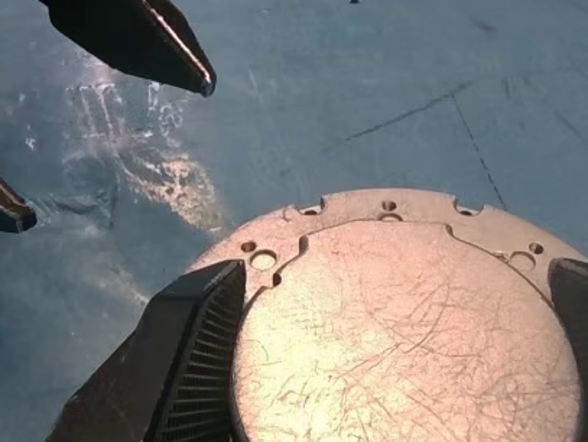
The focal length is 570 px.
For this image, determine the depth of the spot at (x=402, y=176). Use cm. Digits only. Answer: 18
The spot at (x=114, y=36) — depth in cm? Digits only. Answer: 13
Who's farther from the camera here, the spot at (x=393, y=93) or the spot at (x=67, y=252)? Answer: spot at (x=393, y=93)
